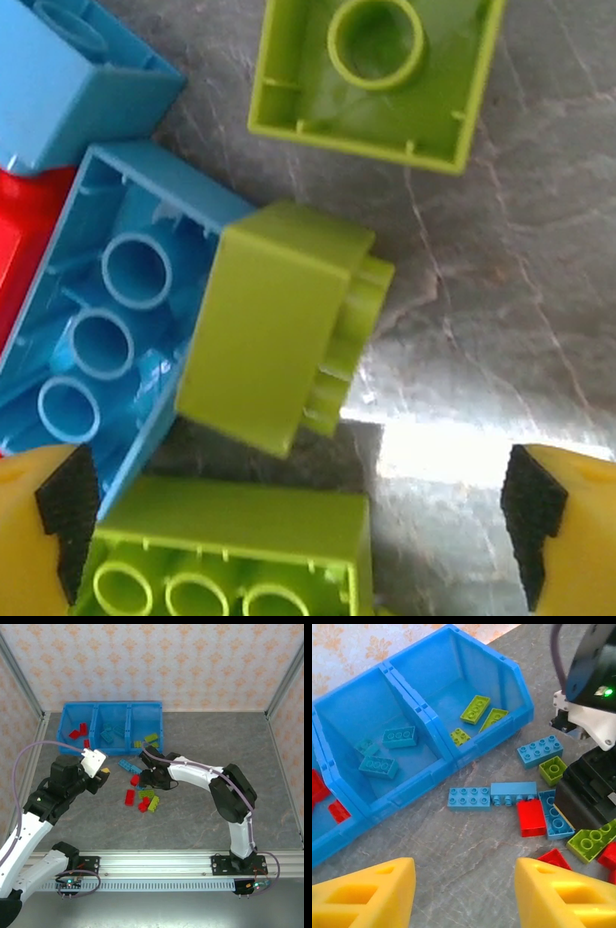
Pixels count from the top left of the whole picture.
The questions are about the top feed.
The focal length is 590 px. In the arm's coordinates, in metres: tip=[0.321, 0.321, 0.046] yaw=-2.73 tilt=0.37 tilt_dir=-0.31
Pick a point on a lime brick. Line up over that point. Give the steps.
Lime brick: at (276, 322)
Going straight down, the gripper lands at: (337, 395)
Gap right in the image ≈ -0.003 m
Gap up in the image ≈ 0.026 m
Image right, in the arm's axes = (cos(yaw), sin(yaw)) = (cos(-2.73), sin(-2.73)) = (-0.916, -0.400)
Image up, in the arm's axes = (-sin(yaw), cos(yaw)) = (0.400, -0.916)
Move = gap right · image right + gap up · image up = -0.003 · (-0.916, -0.400) + 0.026 · (0.400, -0.916) = (0.013, -0.023) m
Target = tip + move = (0.321, 0.321) + (0.013, -0.023) = (0.334, 0.298) m
Length of the move = √(0.013² + (-0.023)²) = 0.026 m
Already lined up (within 0.02 m)? 0.026 ≥ 0.02, so no
